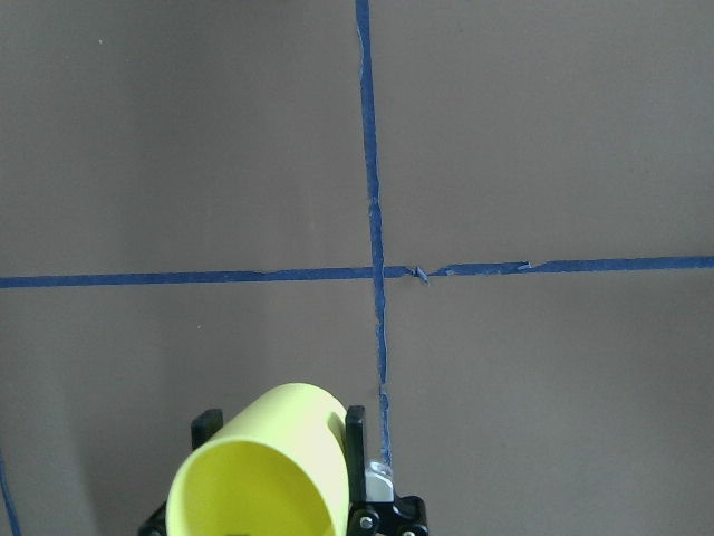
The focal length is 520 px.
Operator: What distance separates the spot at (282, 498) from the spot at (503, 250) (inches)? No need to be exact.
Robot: 11 inches
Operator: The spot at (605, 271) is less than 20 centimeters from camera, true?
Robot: No
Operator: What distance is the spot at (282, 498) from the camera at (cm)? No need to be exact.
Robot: 21 centimeters
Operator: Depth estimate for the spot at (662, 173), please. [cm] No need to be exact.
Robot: 40 centimeters
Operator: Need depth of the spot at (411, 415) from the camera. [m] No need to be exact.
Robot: 0.47 meters
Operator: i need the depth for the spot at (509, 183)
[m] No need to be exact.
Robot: 0.41 meters
